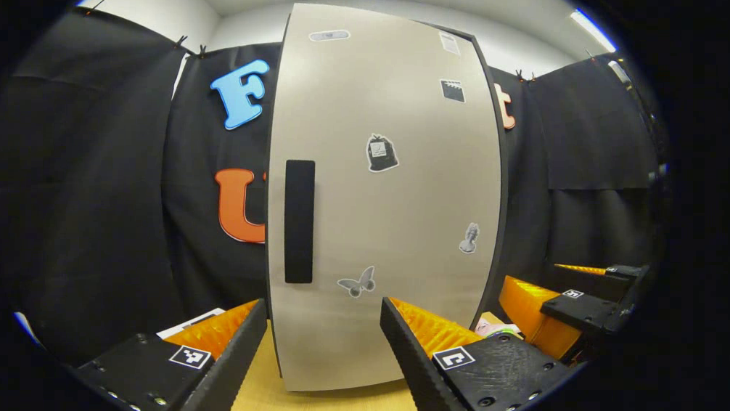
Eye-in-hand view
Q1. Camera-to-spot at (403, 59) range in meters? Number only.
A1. 0.291

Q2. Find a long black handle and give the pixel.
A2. (299, 222)

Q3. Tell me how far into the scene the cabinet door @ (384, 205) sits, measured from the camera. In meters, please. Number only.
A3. 0.300

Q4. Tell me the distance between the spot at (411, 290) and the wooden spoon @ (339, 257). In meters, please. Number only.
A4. Not in this picture

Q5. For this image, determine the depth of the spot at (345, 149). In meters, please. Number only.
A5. 0.288

